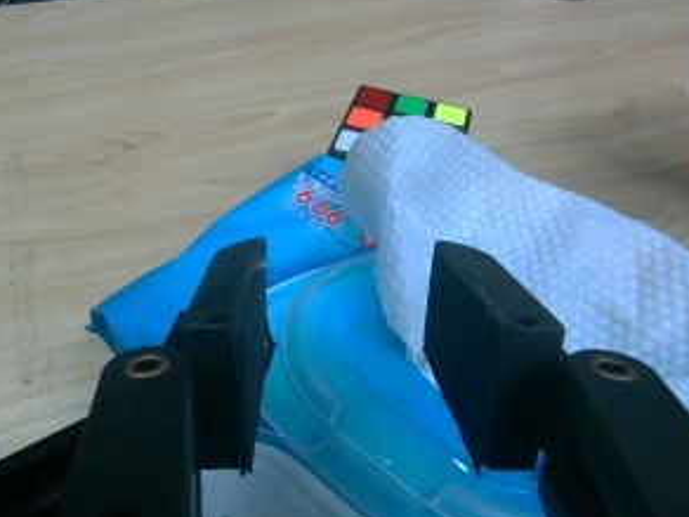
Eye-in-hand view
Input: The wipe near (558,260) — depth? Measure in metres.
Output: 0.139 metres
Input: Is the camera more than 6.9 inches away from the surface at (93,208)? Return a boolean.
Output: true
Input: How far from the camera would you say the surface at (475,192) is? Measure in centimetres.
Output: 15.1 centimetres
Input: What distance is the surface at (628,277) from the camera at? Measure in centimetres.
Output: 13.1 centimetres
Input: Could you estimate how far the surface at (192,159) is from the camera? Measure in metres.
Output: 0.291 metres
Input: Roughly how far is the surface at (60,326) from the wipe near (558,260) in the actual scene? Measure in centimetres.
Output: 19.7 centimetres
